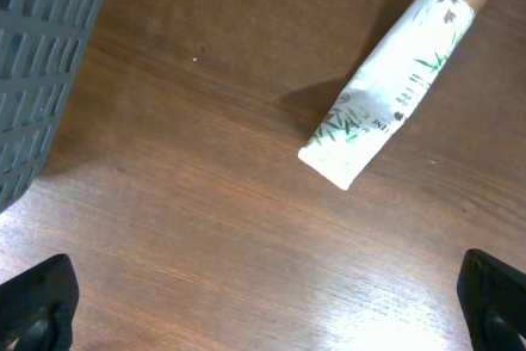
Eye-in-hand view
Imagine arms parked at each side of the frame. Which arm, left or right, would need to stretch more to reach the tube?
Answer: left
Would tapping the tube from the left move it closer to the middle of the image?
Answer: no
